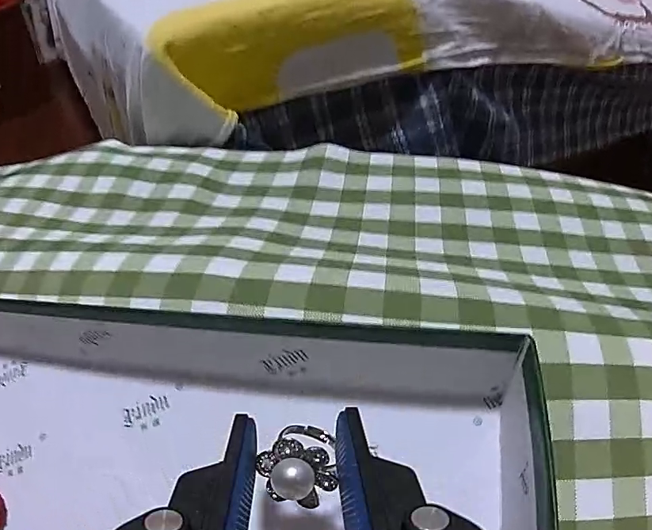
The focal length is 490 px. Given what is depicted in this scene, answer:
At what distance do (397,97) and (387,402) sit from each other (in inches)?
11.88

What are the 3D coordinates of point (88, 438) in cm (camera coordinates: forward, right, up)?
(15.0, -8.4, -6.1)

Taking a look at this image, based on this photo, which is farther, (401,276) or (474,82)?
(474,82)

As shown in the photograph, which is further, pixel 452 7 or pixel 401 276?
pixel 452 7

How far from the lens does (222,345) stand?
15.2 cm

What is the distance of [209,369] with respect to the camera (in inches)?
6.33

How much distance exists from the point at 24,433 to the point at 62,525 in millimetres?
43

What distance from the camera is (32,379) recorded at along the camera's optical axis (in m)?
0.168

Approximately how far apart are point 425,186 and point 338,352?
162 mm

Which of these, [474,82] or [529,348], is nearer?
[529,348]

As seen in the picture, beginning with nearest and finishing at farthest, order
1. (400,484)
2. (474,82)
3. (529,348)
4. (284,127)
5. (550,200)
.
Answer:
1. (400,484)
2. (529,348)
3. (550,200)
4. (284,127)
5. (474,82)

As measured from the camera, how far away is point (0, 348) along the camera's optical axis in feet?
0.576

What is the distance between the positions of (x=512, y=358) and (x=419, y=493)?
0.219 feet

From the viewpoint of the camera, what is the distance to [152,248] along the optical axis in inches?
8.30

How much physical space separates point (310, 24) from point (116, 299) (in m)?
0.250

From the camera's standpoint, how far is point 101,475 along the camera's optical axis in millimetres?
140

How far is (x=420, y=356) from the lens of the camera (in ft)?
0.467

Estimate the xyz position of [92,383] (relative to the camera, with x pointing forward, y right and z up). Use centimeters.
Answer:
(16.7, -8.9, -4.4)

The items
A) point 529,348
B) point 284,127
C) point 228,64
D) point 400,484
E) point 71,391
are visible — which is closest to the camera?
point 400,484

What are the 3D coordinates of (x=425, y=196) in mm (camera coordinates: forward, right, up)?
(273, 57, 40)

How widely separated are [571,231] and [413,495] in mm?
213

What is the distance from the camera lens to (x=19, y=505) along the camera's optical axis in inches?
5.13

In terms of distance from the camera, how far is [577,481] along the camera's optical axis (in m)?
0.132
